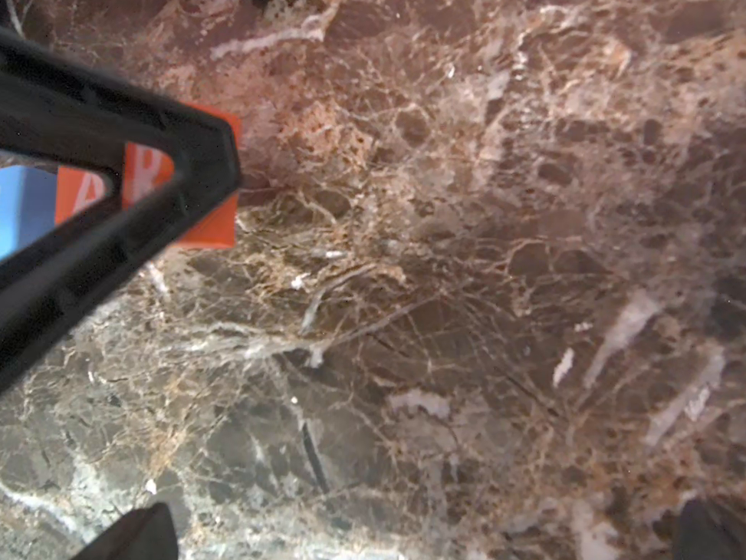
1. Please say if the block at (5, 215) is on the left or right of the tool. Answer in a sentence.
In the photo, the block at (5, 215) is found to the left of the gripper.
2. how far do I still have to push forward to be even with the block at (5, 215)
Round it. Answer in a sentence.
The block at (5, 215) lies ahead of the gripper tips, along the gripper axis, by 4 inches.
